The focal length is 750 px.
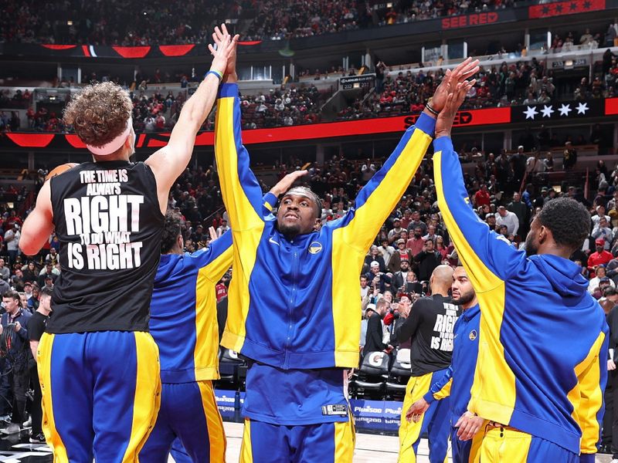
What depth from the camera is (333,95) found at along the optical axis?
3216 cm

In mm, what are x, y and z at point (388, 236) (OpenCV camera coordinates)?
(1836, 116, 17469)

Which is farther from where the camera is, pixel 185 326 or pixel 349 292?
pixel 185 326

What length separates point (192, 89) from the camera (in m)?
35.3

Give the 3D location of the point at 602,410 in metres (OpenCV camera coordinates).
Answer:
(1.38, 0.84, 3.54)

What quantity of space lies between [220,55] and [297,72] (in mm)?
32735

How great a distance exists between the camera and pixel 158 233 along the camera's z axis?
319 centimetres

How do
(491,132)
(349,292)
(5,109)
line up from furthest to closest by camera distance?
(5,109) > (491,132) > (349,292)

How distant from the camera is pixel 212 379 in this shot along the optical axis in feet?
15.7

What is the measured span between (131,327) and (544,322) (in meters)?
1.74

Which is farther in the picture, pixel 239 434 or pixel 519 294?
pixel 239 434

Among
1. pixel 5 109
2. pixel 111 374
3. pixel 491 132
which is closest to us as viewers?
pixel 111 374

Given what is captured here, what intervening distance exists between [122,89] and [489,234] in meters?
1.71

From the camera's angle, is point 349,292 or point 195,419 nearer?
point 349,292

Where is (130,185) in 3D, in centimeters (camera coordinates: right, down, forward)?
(-73, -19, 311)

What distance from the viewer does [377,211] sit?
12.8ft

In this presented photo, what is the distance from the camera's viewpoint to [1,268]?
1875 cm

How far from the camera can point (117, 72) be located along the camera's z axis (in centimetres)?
3825

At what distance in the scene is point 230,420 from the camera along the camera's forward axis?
11.2 m

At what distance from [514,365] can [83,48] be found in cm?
3714

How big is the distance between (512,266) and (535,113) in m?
22.9

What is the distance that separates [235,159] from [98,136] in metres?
1.08

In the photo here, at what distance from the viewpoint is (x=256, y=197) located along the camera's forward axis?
4.04 meters
